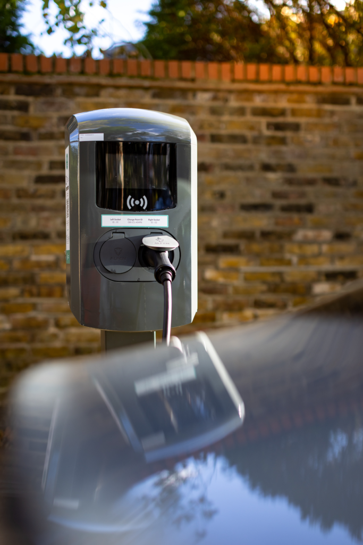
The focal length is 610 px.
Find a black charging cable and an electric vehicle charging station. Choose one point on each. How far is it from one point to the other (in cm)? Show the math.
Black charging cable: pixel (162, 272), depth ≈ 143.8 cm
Electric vehicle charging station: pixel (131, 221), depth ≈ 147.0 cm
Gap in the image plane ≈ 14.4 cm
Depth gap = 147.0 - 143.8 = 3.2 cm
Total distance = √(gap in the image plane² + depth gap²) = √(14.4² + 3.2²) = 14.8 cm
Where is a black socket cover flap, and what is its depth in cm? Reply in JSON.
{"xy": [118, 255], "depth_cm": 146.9}
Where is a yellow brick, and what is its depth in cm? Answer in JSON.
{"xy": [33, 264], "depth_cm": 270.1}
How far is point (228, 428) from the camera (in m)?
1.03
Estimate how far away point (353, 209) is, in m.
2.85
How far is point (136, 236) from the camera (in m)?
1.47
